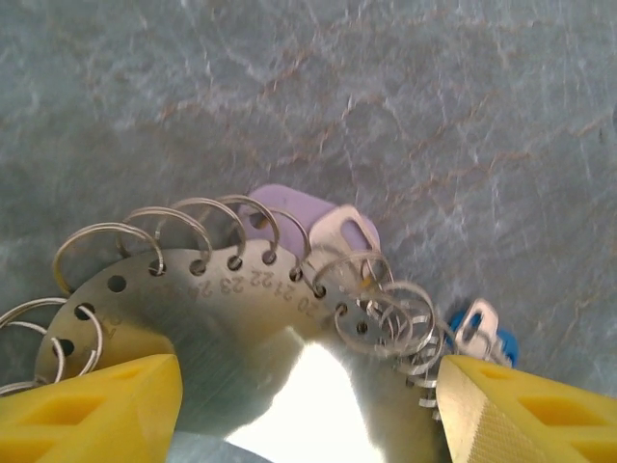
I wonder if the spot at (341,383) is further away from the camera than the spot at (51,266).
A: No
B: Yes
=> B
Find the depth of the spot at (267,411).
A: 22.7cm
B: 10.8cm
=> B
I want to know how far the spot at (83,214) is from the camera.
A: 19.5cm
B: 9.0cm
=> B
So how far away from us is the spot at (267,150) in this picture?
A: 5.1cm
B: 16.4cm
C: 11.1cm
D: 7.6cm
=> C
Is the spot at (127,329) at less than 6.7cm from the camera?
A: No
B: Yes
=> A
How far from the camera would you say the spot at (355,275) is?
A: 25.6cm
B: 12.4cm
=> B
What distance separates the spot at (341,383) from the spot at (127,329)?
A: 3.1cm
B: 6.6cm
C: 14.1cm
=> B
